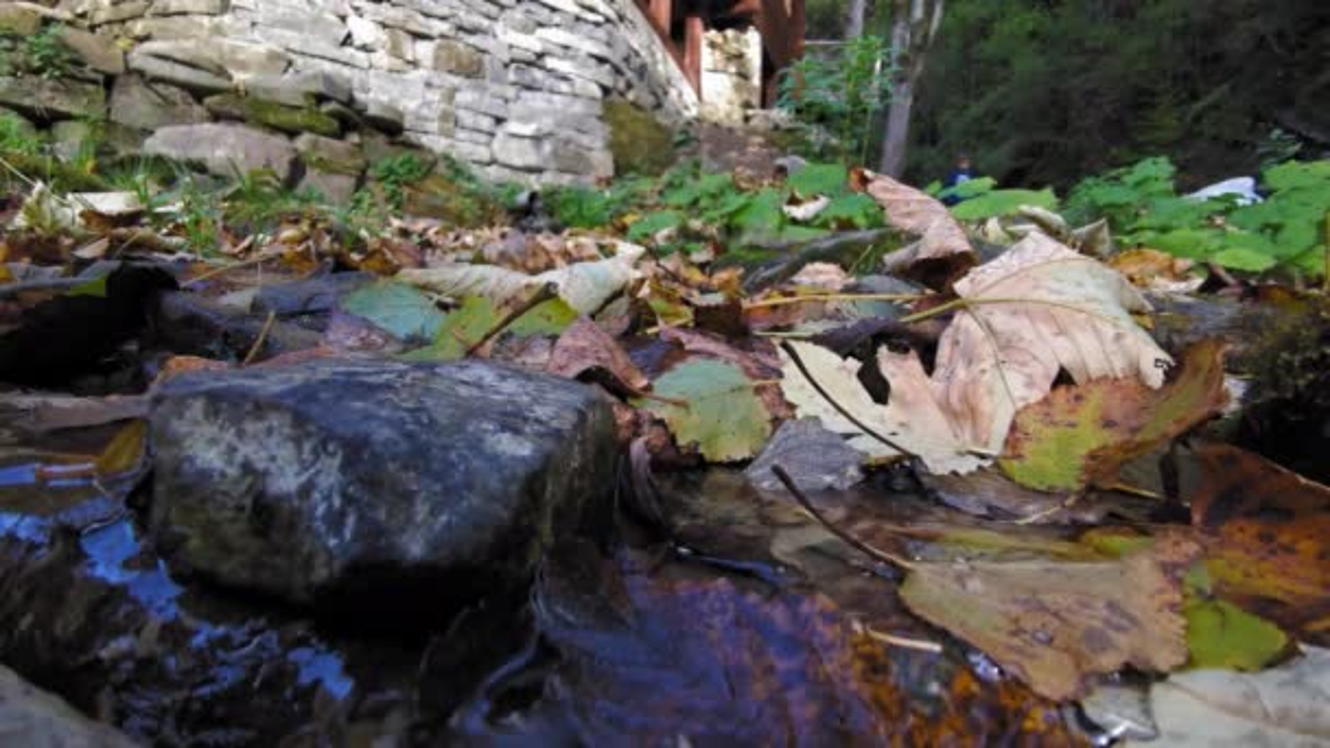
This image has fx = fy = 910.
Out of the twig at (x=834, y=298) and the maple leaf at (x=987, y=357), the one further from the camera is the twig.
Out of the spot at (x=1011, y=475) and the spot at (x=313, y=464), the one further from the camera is the spot at (x=1011, y=475).
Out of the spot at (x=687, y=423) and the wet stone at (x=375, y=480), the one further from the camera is the spot at (x=687, y=423).
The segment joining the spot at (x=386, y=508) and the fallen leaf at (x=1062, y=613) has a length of 19 cm.
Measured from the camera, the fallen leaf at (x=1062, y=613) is 25 cm away.
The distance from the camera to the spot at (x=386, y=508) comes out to 25 cm.
